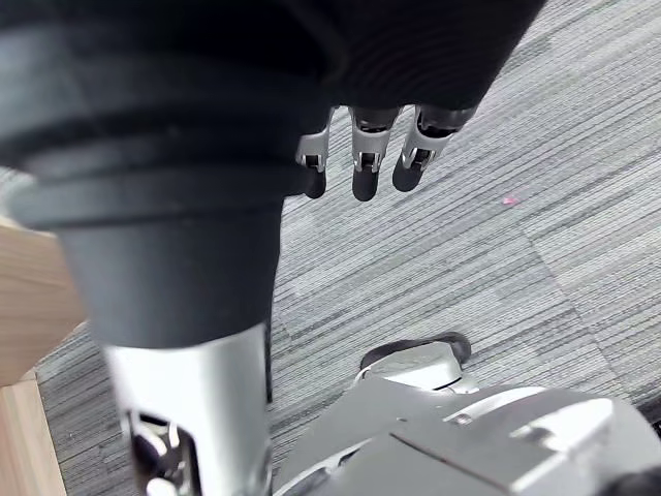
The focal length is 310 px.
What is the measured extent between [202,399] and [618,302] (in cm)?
64.4

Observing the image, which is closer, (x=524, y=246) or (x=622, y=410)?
(x=622, y=410)

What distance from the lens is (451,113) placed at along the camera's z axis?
10.7cm

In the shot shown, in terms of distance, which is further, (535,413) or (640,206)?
(640,206)

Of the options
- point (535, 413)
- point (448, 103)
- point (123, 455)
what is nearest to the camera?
point (448, 103)

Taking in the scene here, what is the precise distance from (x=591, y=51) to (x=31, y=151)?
80.5 cm

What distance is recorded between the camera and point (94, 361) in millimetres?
690

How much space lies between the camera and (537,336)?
1.641 feet

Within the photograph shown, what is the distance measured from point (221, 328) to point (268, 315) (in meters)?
0.01

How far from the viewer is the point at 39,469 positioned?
0.62 metres

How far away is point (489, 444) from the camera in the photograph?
120 millimetres

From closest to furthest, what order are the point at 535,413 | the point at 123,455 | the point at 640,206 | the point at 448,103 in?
the point at 448,103 → the point at 535,413 → the point at 640,206 → the point at 123,455

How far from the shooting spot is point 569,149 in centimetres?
52.8

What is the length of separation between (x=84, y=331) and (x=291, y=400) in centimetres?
51.8

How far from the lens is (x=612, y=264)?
49.0 cm

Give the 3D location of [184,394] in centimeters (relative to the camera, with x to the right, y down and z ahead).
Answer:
(-2.7, 2.6, 6.1)

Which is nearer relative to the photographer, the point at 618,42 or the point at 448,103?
the point at 448,103

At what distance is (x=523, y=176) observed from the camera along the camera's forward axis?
0.54 metres

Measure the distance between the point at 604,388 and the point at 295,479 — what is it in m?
0.56

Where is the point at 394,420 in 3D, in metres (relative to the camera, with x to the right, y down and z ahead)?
(0.037, 0.082, 0.159)

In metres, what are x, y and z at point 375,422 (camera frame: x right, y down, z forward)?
(0.027, 0.084, 0.161)

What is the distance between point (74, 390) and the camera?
691mm

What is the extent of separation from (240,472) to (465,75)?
0.10 m
